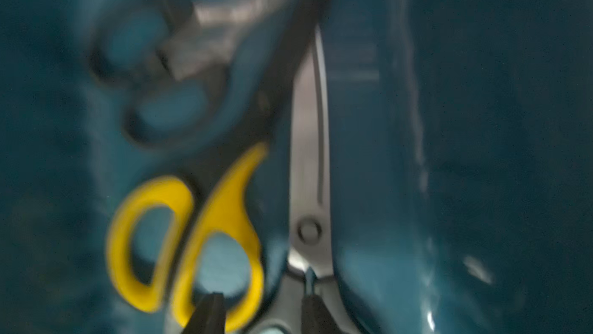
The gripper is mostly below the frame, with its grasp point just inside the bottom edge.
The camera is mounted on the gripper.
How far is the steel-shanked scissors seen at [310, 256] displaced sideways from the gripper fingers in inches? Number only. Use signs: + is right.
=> 0.8
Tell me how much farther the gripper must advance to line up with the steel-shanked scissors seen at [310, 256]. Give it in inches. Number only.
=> 1.2
